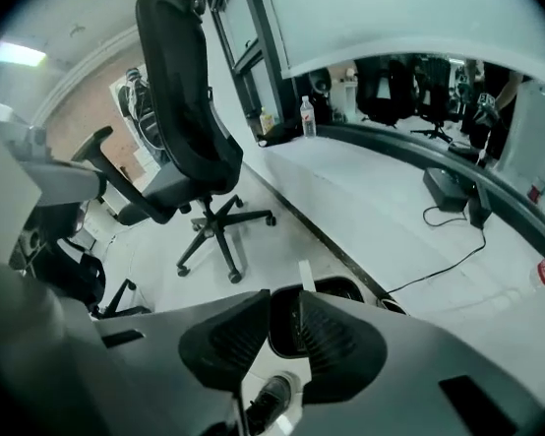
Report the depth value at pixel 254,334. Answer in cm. 8.6 cm.
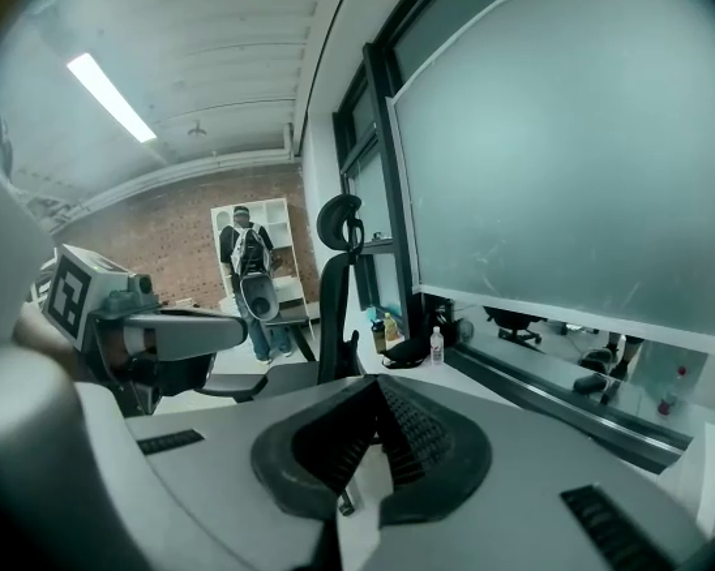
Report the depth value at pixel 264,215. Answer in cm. 250.9 cm.
